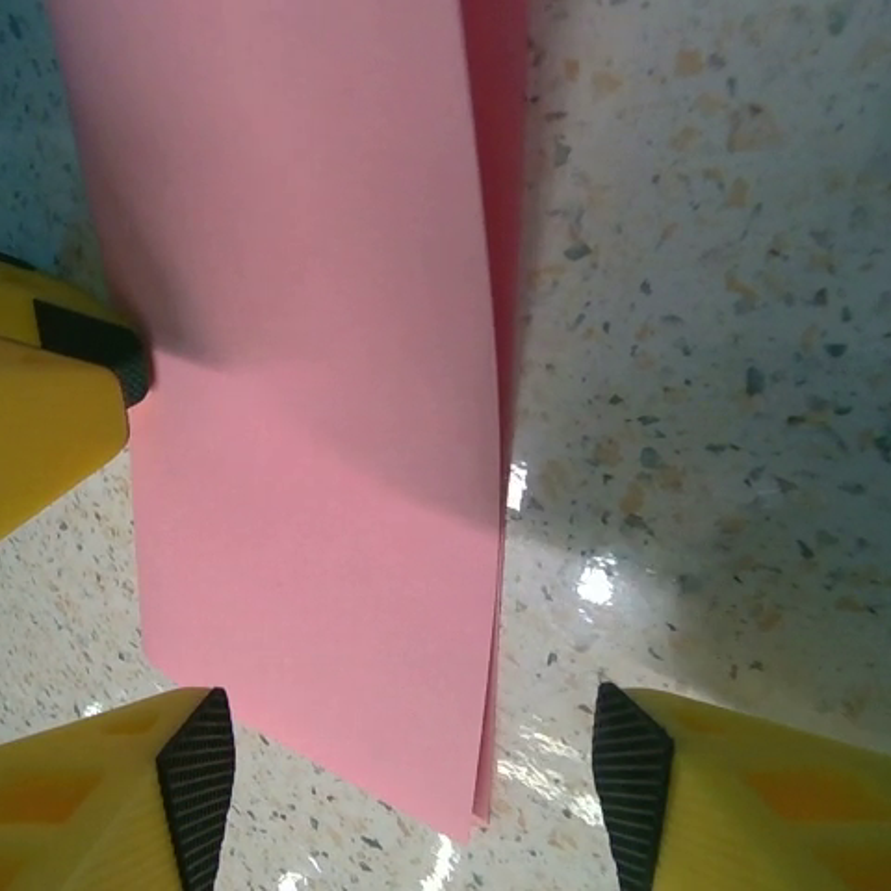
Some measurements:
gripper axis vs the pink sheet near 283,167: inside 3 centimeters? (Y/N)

N

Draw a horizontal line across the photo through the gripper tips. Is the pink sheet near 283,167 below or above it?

above

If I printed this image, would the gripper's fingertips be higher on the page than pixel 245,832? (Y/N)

Y

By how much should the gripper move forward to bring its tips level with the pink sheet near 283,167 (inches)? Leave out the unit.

2.2

